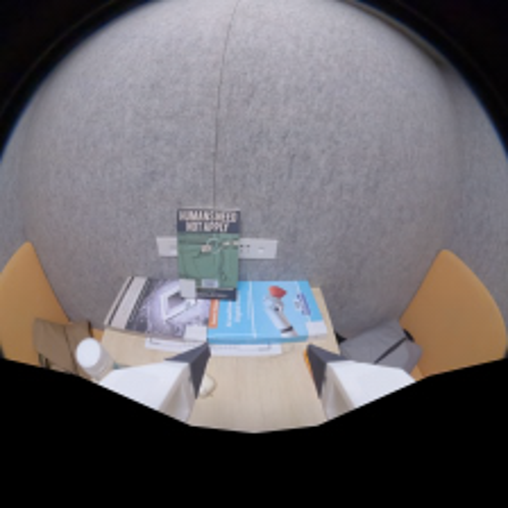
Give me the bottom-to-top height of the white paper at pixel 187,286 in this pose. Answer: 6.7 centimeters.
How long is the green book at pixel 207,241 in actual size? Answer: 20.3 centimeters.
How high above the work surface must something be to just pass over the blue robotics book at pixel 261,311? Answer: 2.8 centimeters.
